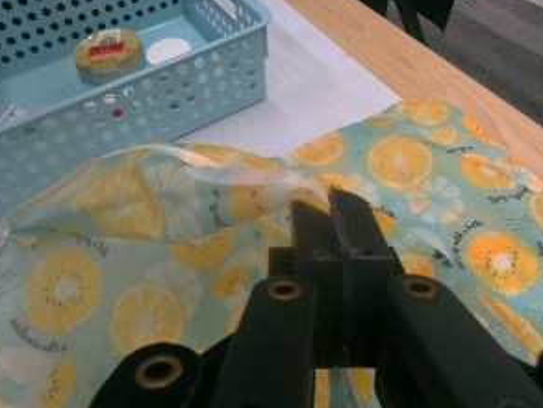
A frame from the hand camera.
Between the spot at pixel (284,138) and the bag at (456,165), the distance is 0.148 metres.
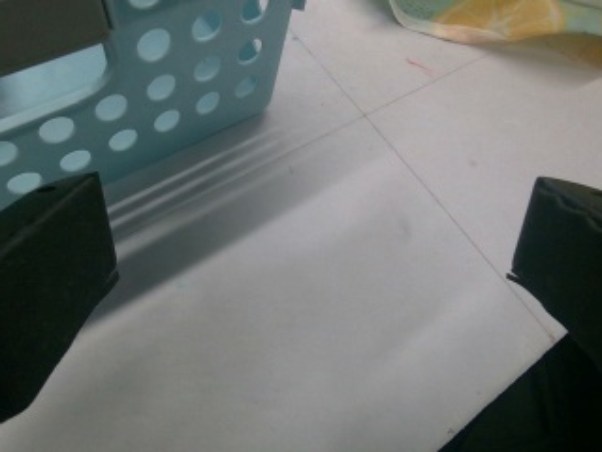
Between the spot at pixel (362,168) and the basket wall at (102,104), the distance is 0.094 metres.
